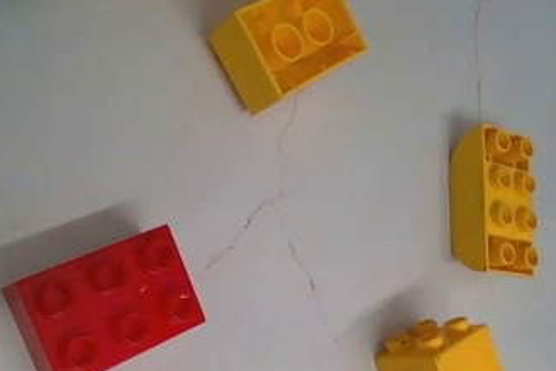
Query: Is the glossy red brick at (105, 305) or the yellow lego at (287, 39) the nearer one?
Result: the glossy red brick
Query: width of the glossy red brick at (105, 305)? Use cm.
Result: around 3.1 centimetres
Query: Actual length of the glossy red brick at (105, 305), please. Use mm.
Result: around 50 millimetres
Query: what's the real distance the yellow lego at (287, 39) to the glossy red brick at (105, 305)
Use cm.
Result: around 11.4 centimetres
